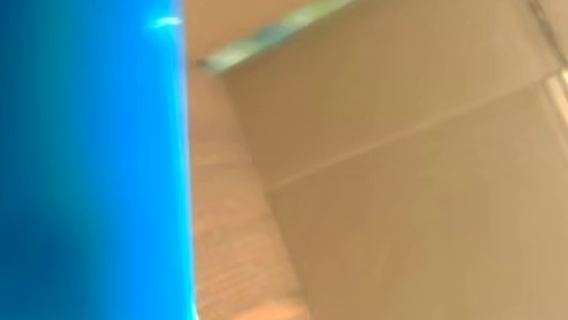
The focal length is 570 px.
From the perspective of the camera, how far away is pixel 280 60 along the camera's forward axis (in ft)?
2.963

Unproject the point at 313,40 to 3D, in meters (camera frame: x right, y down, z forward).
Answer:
(0.041, -0.181, 0.880)

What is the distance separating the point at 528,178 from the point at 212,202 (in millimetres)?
402

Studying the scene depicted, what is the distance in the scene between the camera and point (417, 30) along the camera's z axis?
82.0 centimetres

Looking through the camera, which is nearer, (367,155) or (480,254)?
(480,254)

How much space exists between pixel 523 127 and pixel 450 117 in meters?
0.088

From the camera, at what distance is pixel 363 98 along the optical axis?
850 millimetres

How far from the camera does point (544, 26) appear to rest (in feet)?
2.485

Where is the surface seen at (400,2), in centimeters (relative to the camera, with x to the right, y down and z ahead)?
(15.9, -22.1, 83.0)

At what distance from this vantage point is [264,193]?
915 mm

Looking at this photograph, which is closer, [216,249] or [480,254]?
[216,249]

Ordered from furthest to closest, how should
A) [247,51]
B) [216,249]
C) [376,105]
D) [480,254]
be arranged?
1. [247,51]
2. [376,105]
3. [480,254]
4. [216,249]

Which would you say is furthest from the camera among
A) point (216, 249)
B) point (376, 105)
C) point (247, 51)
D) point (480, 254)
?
point (247, 51)

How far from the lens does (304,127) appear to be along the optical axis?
34.96 inches

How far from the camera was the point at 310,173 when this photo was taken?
885mm

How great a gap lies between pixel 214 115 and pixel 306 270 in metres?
0.280

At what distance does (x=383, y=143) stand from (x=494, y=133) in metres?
0.144

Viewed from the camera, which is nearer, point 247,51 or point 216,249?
point 216,249

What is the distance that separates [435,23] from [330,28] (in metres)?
0.148

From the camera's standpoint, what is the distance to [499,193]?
0.776 m

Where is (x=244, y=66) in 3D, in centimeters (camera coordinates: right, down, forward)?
(-6.8, -15.2, 92.9)

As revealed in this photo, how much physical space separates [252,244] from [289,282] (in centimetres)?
10.3

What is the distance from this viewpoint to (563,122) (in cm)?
74.8
